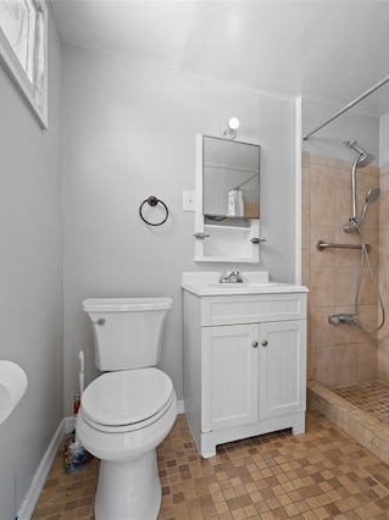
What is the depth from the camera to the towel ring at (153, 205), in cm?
163.4
